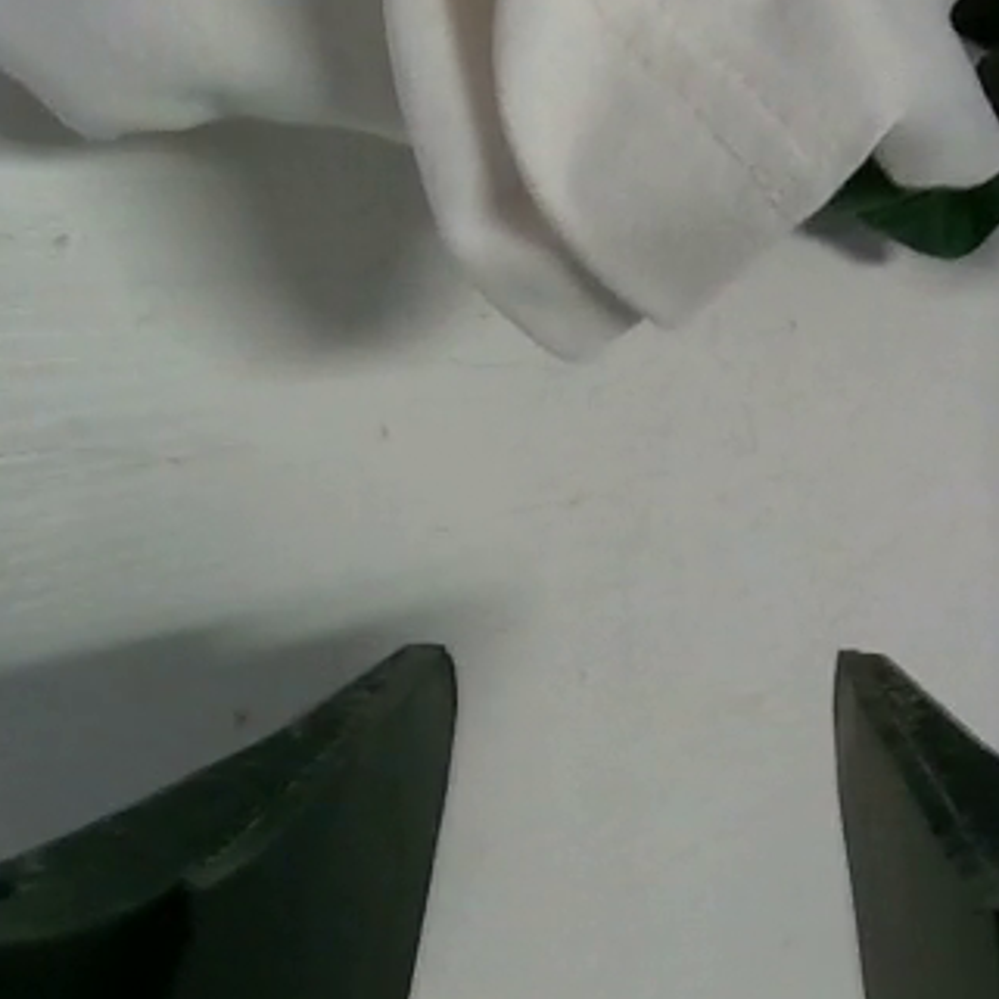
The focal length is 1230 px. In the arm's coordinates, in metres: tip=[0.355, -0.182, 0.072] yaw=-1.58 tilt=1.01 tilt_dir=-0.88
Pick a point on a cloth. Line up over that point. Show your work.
Cloth: at (639, 14)
Where the gripper would land: (362, 579)
Gap right in the image ≈ -0.001 m
Gap up in the image ≈ 0.075 m
Image right, in the arm's axes = (cos(yaw), sin(yaw)) = (cos(-1.58), sin(-1.58)) = (-0.009, -1.000)
Image up, in the arm's axes = (-sin(yaw), cos(yaw)) = (1.000, -0.009)
Move = gap right × image right + gap up × image up = -0.001 × (-0.009, -1.000) + 0.075 × (1.000, -0.009) = (0.075, 0.000) m
New position = tip + move = (0.355, -0.182) + (0.075, 0.000) = (0.430, -0.182) m
Length of the move = √(0.075² + 0.000²) = 0.075 m
Lined up to begin with (within 0.02 m)? 0.075 ≥ 0.02, so no
